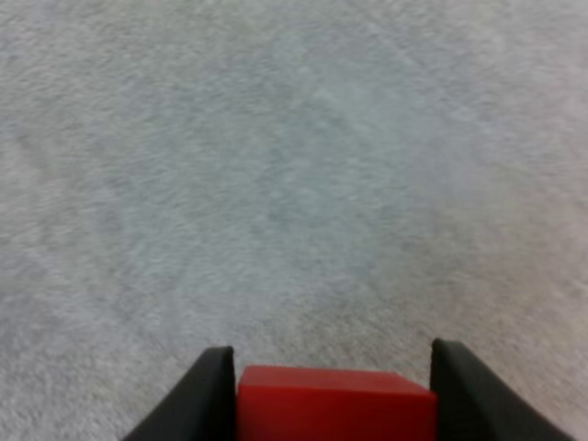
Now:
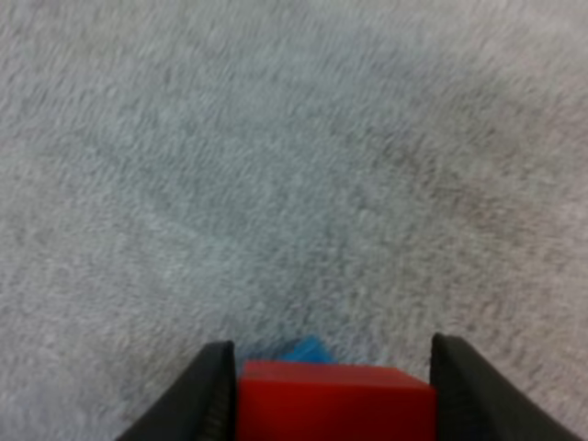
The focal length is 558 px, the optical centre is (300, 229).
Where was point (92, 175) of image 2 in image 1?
[263, 357]
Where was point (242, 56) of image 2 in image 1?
[400, 307]
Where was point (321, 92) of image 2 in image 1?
hidden
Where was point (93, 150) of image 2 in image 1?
[270, 339]
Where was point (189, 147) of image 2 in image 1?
[340, 362]
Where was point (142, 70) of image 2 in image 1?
[325, 291]
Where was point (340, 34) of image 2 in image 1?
[477, 317]
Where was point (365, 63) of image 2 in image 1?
[489, 346]
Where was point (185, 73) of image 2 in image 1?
[355, 305]
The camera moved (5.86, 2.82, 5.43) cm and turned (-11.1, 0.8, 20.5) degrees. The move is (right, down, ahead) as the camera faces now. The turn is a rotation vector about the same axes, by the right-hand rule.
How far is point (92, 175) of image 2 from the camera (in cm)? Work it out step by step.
In image 1: (263, 357)
Lens distortion: small
With the camera's turn undone = (263, 357) rotated by (11.1, -0.8, -20.5) degrees = (283, 255)
Shift in x = 283 − 92 = 191 px
Pixels from centre = 283 − 300 = -17 px
Depth = (focal length × move right − pixels from centre × move ahead) ÷ shift = (558 × 5.86 − (-17) × 5.43) ÷ 191 = (3269.88 − (-92.31)) ÷ 191 = 3362.19 ÷ 191 = 17.6 cm
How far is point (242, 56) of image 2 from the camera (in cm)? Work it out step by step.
In image 1: (400, 307)
Lens distortion: small
With the camera's turn undone = (400, 307) rotated by (11.1, -0.8, -20.5) degrees = (394, 162)
Shift in x = 394 − 242 = 152 px
Pixels from centre = 394 − 300 = 94 px
Depth = (focal length × move right − pixels from centre × move ahead) ÷ shift = (558 × 5.86 − 94 × 5.43) ÷ 152 = (3269.88 − 510.42) ÷ 152 = 2759.46 ÷ 152 = 18.2 cm
